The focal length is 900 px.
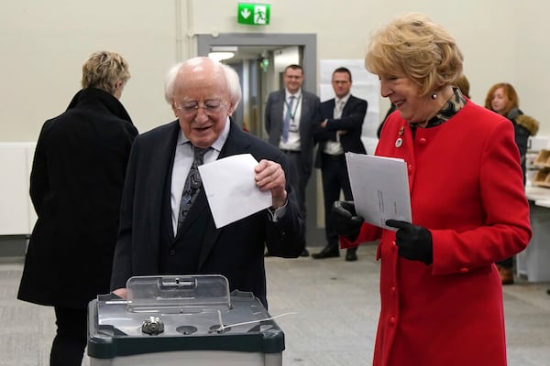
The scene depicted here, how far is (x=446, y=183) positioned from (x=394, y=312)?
0.37m

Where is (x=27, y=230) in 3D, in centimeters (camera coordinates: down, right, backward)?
(43, -227, -828)

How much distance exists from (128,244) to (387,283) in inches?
31.2

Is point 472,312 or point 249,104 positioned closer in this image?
point 472,312

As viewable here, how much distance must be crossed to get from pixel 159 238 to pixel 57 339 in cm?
137

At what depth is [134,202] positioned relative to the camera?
2586 millimetres

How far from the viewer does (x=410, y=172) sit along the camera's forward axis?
2.29 metres

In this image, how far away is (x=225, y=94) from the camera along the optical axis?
2.49 meters

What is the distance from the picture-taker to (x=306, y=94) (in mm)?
8430

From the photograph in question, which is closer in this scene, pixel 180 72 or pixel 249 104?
pixel 180 72

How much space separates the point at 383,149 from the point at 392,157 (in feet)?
0.47

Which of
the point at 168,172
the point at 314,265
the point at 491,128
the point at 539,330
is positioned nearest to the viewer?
the point at 491,128

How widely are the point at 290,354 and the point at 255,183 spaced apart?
2.92m

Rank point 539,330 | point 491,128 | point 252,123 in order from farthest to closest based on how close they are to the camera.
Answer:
point 252,123 > point 539,330 > point 491,128

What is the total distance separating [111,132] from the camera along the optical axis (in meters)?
3.65

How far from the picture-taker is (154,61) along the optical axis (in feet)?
28.3

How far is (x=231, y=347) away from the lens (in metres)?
1.86

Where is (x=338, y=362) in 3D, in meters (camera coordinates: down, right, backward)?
(0.97, 0.34, -4.86)

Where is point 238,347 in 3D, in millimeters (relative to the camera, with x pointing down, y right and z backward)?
(340, -75, -1860)

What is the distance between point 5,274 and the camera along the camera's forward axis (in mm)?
7676

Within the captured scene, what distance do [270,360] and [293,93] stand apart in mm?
6724

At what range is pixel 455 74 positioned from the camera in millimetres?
2201

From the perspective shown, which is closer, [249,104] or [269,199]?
[269,199]
